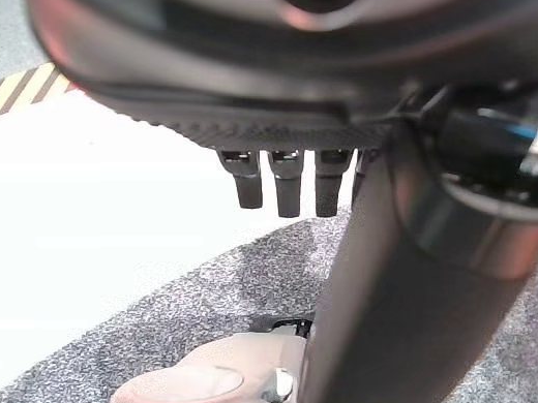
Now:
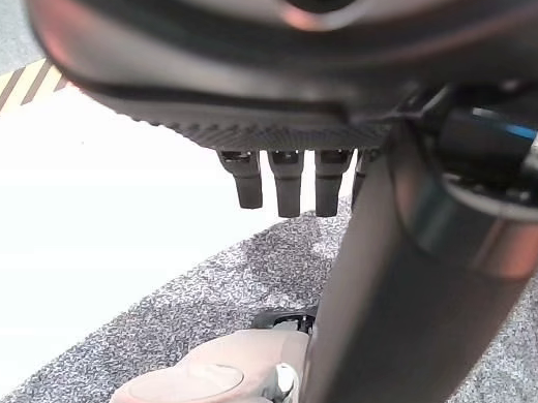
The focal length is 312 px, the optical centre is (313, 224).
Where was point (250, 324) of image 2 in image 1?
[249, 328]
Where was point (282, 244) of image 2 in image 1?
[283, 249]
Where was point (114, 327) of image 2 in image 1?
[111, 325]
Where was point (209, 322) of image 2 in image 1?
[207, 324]
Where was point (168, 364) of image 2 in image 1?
[164, 365]
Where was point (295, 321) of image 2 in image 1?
[293, 326]
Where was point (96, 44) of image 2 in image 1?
on the gripper
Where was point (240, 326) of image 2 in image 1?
[238, 329]
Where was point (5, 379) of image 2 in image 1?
out of view
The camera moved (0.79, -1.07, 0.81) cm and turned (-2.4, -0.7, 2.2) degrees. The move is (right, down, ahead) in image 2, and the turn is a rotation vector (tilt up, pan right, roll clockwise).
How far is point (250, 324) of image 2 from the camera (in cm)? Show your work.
Same point in image 1: (249, 328)
Lens distortion: small
Corrected for the turn = (249, 328) rotated by (2.4, 0.7, -2.2) degrees = (257, 316)
Parallax in y = 316 - 324 = -8 px, too small to triangulate
Depth by eye: about 44.7 cm
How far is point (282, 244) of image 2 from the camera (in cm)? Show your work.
Same point in image 1: (283, 249)
Lens distortion: small
Corrected for the turn = (283, 249) rotated by (2.4, 0.7, -2.2) degrees = (288, 237)
Parallax in y = 237 - 244 = -7 px, too small to triangulate
Depth by eye: about 47.6 cm
